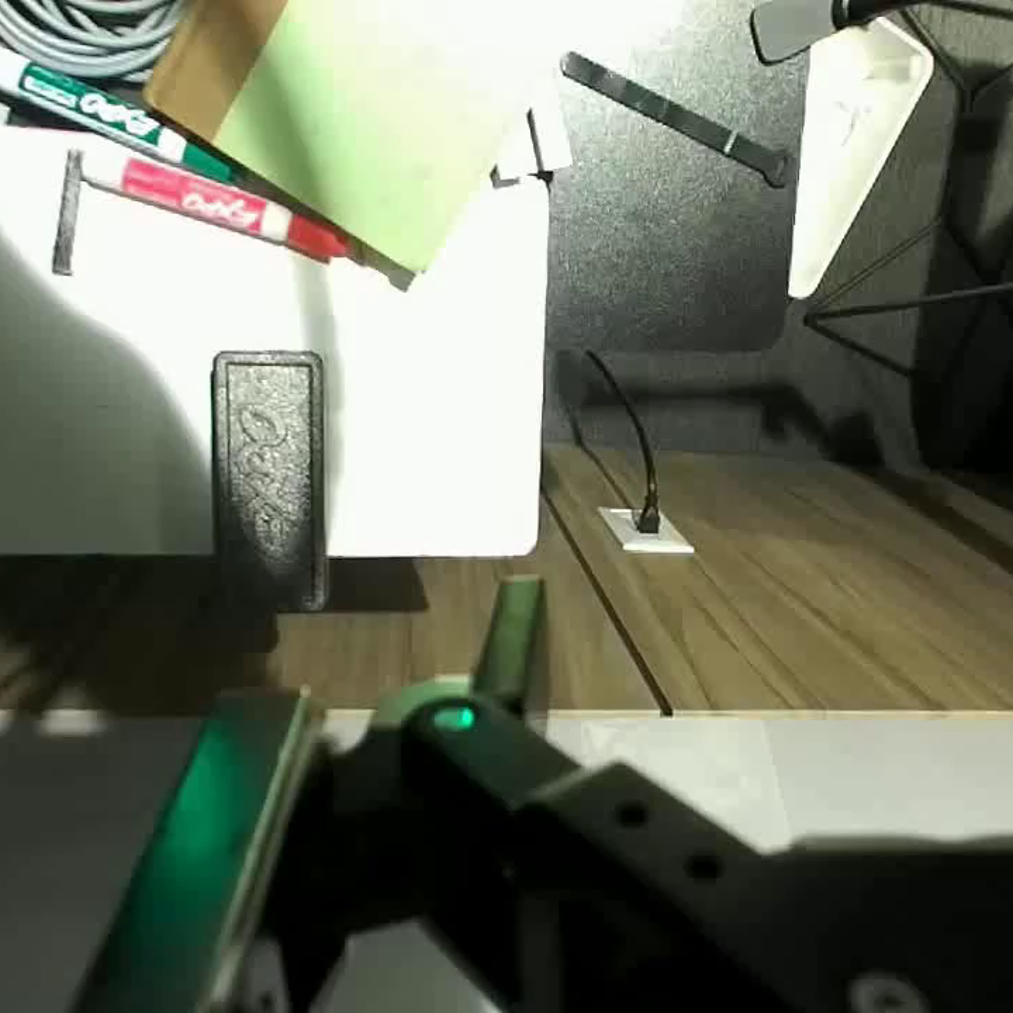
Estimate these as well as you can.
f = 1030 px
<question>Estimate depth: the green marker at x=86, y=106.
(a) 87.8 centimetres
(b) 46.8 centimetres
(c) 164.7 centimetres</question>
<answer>(b)</answer>
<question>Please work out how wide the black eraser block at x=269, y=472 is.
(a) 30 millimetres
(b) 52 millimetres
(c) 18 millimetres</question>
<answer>(b)</answer>
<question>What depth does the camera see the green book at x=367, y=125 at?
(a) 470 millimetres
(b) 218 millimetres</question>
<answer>(a)</answer>
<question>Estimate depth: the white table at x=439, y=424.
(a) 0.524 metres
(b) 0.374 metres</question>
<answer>(a)</answer>
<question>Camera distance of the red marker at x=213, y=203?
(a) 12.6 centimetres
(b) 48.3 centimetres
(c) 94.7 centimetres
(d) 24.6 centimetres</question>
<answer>(b)</answer>
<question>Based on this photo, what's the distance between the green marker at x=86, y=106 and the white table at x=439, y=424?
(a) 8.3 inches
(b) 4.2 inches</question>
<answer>(a)</answer>
